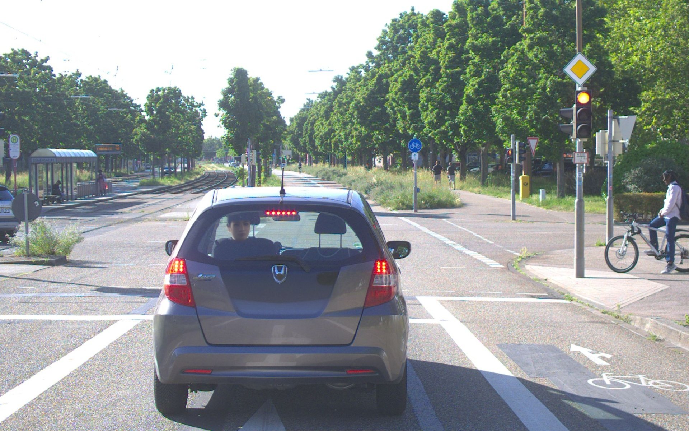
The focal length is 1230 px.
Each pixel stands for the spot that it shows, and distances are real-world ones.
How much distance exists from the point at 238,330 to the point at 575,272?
1534 cm

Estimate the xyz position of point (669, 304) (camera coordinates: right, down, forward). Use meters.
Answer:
(4.32, 1.23, 16.26)

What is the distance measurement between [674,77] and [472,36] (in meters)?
24.2

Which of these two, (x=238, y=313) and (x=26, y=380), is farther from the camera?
(x=26, y=380)

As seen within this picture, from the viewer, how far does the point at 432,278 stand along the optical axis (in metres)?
20.8

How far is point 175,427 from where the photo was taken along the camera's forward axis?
25.7 feet

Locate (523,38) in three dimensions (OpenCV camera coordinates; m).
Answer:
(9.90, -9.39, 67.32)

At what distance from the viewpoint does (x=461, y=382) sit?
983 centimetres

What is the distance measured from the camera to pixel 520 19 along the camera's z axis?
227 feet

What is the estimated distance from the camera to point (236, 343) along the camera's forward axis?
7.62 m

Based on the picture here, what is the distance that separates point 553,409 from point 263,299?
92.8 inches

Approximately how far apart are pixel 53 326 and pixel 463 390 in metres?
5.65

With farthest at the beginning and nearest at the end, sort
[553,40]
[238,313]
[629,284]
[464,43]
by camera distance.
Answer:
[464,43] → [553,40] → [629,284] → [238,313]

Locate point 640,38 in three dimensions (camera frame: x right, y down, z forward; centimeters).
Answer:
(1457, -837, 6006)

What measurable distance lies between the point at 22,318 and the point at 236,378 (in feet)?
23.2

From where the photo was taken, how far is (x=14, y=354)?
11074 mm

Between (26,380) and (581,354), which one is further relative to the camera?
(581,354)

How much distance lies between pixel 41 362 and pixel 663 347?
6.01 meters

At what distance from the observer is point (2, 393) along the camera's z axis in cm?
908

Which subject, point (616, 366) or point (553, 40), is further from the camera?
point (553, 40)

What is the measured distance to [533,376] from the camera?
10058 millimetres

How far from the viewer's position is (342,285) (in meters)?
7.64

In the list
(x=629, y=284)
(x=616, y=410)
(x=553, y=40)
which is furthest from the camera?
(x=553, y=40)
